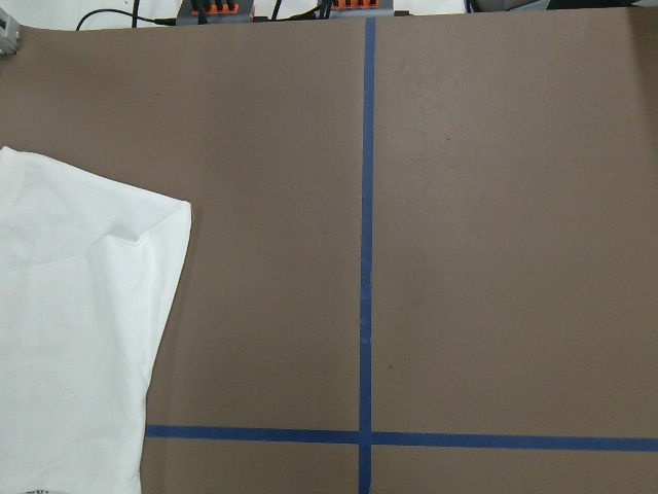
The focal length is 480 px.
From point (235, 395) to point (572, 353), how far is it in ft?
0.930

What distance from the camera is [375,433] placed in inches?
15.35

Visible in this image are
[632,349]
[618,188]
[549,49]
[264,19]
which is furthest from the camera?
[264,19]

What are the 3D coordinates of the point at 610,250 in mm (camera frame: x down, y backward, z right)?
(4, -410, 242)

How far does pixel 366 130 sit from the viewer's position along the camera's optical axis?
45.5 cm

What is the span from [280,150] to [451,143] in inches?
6.39

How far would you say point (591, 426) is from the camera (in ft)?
1.242

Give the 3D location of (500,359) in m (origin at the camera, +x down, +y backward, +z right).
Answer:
(0.095, -0.396, 0.141)

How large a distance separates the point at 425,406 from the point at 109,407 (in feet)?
0.874

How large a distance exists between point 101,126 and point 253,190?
17.5 centimetres

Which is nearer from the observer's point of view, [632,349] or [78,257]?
[632,349]

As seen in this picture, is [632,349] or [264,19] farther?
[264,19]

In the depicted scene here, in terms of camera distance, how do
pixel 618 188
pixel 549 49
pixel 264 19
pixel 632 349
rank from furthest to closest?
pixel 264 19 > pixel 549 49 > pixel 618 188 > pixel 632 349

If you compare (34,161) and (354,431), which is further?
(34,161)

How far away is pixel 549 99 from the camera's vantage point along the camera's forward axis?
44.7cm

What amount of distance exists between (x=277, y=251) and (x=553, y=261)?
24.3 cm

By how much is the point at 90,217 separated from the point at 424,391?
13.64 inches

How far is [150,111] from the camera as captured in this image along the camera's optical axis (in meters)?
0.478

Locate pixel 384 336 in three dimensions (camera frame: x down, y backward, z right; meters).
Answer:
(0.078, -0.408, 0.046)

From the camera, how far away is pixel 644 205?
41.7 cm

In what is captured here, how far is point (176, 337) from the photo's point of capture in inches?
16.65

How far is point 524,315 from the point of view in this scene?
1.321ft

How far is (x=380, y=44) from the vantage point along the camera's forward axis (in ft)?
1.558
